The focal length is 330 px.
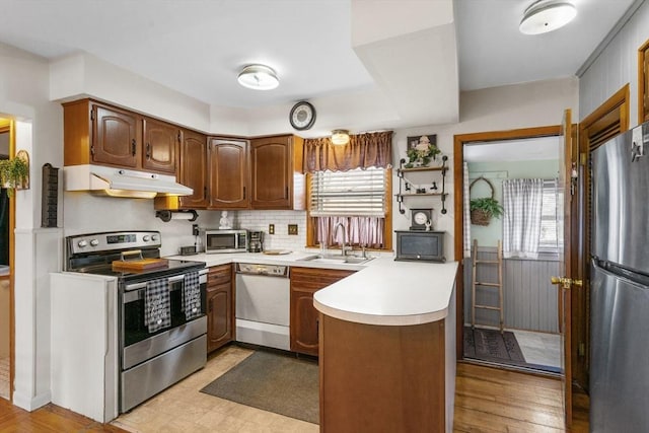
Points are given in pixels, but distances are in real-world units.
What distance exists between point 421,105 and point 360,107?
2.63 ft

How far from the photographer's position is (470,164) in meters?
4.73

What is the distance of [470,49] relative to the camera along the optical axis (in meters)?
2.24

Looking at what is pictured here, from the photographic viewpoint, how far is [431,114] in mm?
2754

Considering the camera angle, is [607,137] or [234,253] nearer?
[607,137]

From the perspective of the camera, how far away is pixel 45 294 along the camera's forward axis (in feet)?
7.86

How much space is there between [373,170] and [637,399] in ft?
8.74

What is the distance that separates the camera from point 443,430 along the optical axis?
140 cm

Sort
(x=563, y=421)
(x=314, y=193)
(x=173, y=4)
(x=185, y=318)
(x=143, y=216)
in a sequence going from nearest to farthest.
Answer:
(x=173, y=4), (x=563, y=421), (x=185, y=318), (x=143, y=216), (x=314, y=193)

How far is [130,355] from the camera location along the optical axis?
226 cm

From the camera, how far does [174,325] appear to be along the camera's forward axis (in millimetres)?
2596

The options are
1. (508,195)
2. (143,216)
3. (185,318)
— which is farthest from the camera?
(508,195)

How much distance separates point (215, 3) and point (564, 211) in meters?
2.40

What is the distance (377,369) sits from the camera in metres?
1.47

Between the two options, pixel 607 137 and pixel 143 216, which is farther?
pixel 143 216

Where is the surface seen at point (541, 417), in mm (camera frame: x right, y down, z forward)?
(1471, 1364, 2236)

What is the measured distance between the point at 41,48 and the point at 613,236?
11.3 feet

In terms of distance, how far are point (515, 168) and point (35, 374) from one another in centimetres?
549

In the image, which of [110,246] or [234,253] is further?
[234,253]

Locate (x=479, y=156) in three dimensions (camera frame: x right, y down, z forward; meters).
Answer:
(2.06, -0.80, 4.38)

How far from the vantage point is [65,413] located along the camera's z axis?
7.54 ft

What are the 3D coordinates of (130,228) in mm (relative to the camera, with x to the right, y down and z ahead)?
(-1789, 112, 3031)

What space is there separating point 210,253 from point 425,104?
8.53 feet
